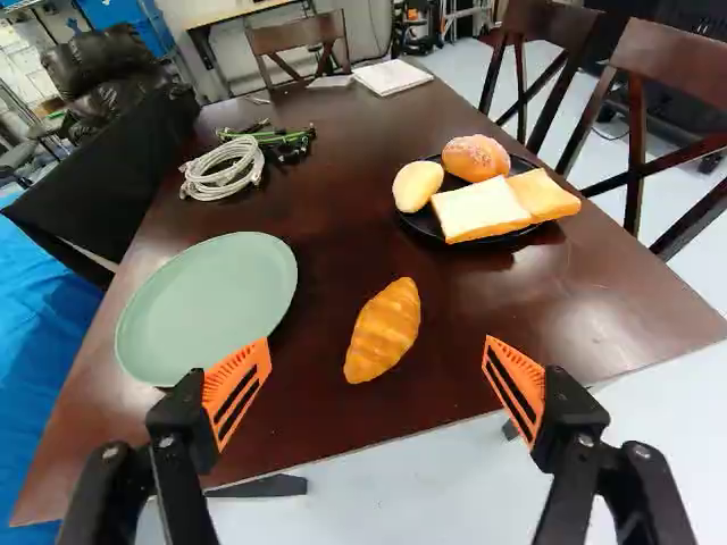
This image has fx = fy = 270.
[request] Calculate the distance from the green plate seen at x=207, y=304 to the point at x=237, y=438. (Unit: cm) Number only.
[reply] 19.6
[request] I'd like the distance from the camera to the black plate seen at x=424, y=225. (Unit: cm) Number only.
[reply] 42.3
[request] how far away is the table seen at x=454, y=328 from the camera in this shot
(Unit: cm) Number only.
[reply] 31.8
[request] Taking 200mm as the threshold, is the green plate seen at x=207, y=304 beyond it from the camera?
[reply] Yes
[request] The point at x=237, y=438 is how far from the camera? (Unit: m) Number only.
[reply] 0.276
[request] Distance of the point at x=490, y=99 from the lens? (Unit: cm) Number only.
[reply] 93.4
